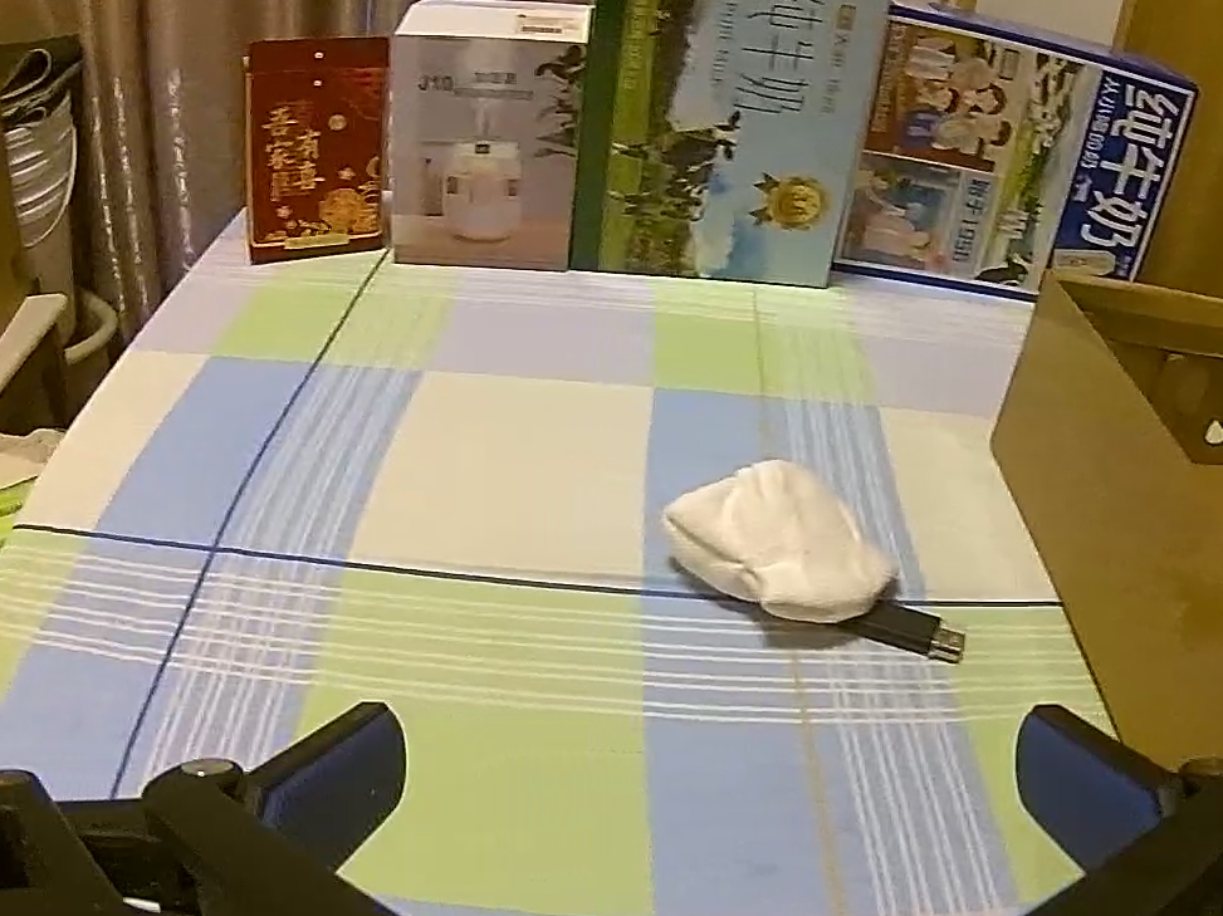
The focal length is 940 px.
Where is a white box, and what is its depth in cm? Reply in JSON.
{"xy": [487, 141], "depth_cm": 62.1}
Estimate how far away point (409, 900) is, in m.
0.307
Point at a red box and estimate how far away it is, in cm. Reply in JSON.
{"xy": [319, 150], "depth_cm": 61.1}
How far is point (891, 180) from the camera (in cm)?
71.3
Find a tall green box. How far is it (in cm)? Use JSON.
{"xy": [725, 103], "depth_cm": 62.4}
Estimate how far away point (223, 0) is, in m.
1.281
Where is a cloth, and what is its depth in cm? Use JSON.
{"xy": [774, 542], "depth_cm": 43.4}
